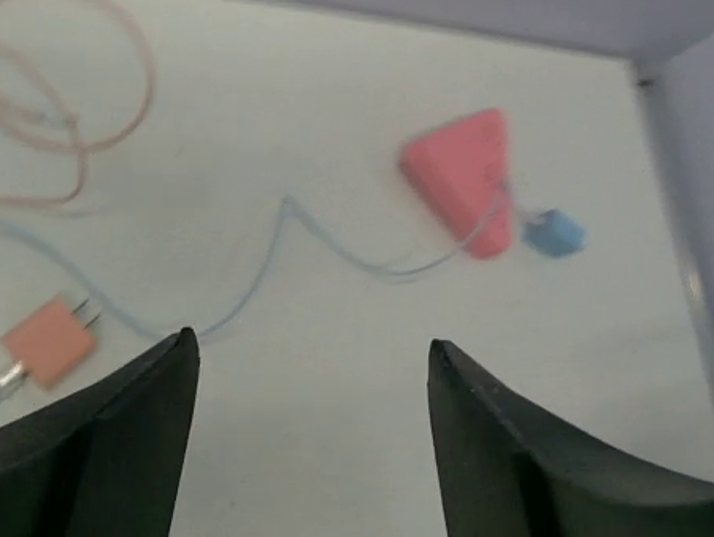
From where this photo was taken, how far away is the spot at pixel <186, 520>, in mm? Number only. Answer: 435
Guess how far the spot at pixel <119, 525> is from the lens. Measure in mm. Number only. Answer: 98
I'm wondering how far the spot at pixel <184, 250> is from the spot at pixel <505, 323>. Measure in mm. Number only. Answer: 334
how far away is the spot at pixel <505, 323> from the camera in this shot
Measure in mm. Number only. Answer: 639
